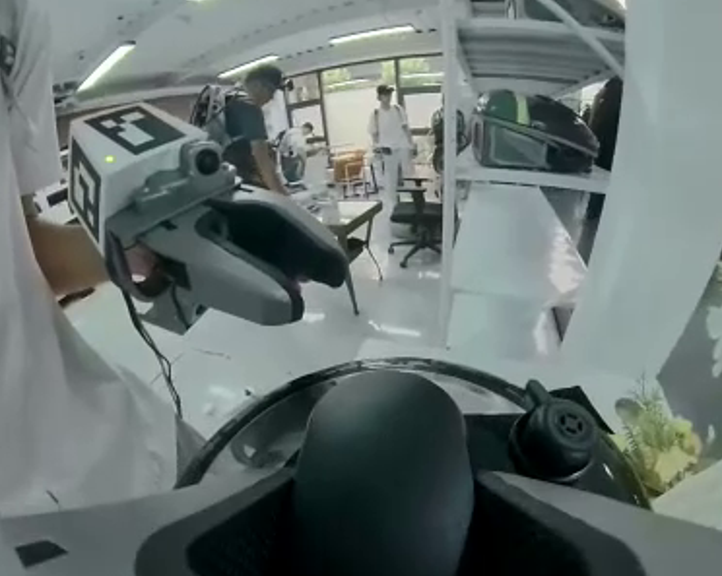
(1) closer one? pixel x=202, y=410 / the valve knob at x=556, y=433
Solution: The valve knob at x=556, y=433.
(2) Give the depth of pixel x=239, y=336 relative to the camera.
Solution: About 2.00 m.
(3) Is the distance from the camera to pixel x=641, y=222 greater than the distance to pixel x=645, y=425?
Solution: Yes.
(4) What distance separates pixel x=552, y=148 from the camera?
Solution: About 0.74 m.
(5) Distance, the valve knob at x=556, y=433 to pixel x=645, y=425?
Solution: About 0.33 m.
